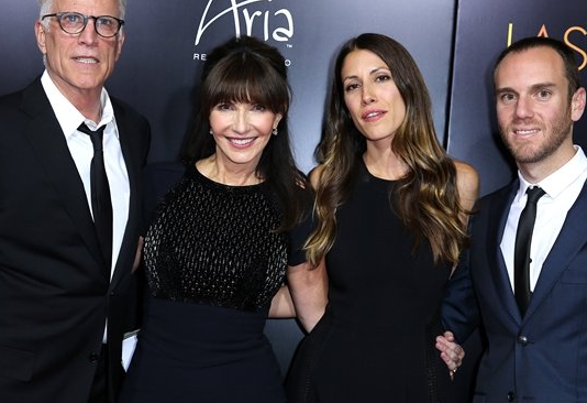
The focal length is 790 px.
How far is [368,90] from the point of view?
2.62 metres

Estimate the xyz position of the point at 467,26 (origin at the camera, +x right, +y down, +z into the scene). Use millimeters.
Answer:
(674, -674, 3039)

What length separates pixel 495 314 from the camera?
236 centimetres

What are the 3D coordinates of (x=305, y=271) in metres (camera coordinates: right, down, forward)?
(0.04, 0.23, 2.57)

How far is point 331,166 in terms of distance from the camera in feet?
9.05

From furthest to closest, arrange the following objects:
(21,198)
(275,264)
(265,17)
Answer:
(265,17)
(275,264)
(21,198)

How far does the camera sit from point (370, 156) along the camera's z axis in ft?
9.01

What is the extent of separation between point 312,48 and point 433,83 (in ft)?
1.61

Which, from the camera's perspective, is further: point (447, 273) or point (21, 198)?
point (447, 273)

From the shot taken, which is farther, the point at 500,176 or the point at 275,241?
the point at 500,176

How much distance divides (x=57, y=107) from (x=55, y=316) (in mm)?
578

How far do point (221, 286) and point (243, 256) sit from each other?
115mm

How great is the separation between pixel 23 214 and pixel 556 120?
1.56 m

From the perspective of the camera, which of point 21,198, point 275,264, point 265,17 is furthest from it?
point 265,17

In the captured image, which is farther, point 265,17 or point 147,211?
point 265,17

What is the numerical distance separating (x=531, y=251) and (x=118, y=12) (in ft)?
4.60

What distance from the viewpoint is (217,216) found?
7.97 feet

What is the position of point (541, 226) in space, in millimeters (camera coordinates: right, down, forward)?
(739, 74, 2334)

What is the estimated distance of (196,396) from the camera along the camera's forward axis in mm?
2290

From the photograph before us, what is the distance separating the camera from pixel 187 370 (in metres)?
2.31

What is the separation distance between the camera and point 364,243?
2564 mm

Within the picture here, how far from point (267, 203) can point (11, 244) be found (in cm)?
79

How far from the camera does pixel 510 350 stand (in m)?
2.30
